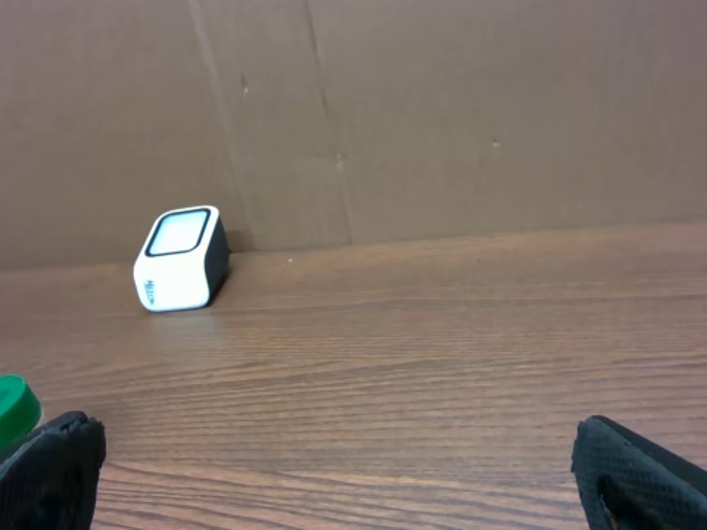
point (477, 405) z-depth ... 35.1cm
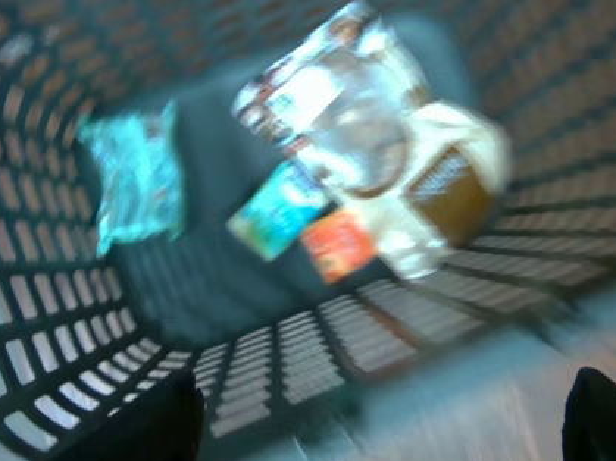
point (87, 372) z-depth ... 31.5cm
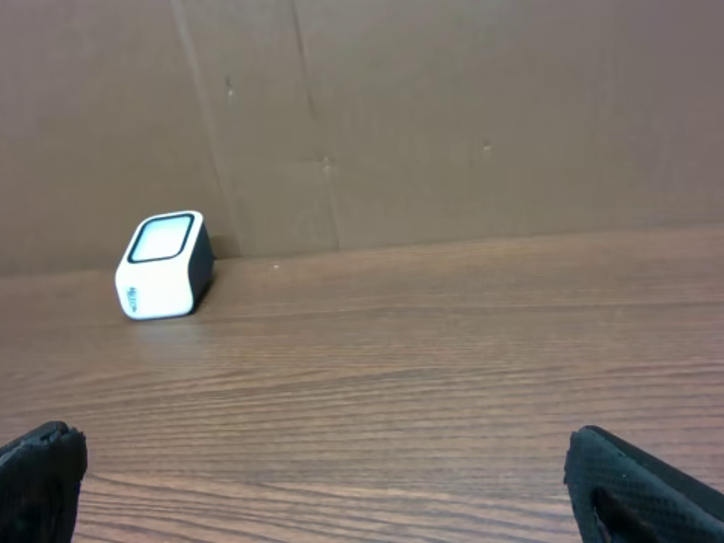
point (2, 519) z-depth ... 7.1cm
